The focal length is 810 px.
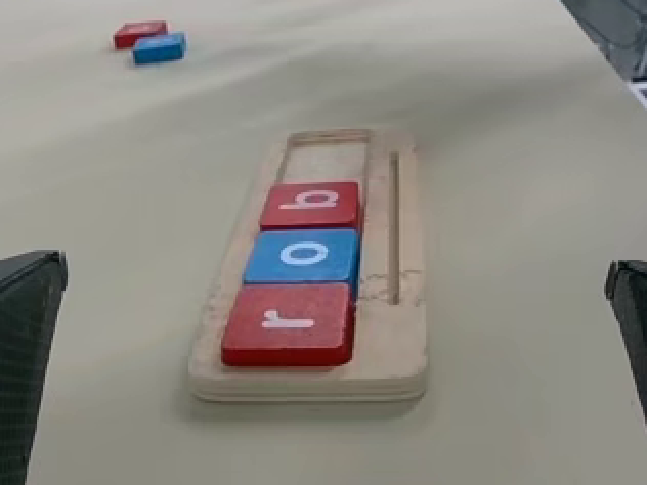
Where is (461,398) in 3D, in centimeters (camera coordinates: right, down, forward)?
(3.1, 3.6, 18.8)

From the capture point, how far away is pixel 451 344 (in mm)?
206

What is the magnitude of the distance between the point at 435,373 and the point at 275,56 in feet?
0.937

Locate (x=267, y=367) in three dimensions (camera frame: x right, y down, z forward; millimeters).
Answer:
(-14, 30, 194)

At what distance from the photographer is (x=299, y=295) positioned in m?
0.211

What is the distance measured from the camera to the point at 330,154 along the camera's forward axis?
12.17 inches

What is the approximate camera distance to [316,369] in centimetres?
19.1

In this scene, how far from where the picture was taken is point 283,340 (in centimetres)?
19.4

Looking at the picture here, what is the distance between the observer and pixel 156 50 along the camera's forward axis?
46.2 cm

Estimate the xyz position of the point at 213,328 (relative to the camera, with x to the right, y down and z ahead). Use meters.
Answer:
(-0.029, 0.022, 0.208)

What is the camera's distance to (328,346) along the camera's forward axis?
190 millimetres

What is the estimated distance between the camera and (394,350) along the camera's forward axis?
0.634ft

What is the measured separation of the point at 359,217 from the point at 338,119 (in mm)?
109

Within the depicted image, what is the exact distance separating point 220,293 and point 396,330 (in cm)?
5.2

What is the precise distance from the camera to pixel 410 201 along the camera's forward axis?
0.857ft

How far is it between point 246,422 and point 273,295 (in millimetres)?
38
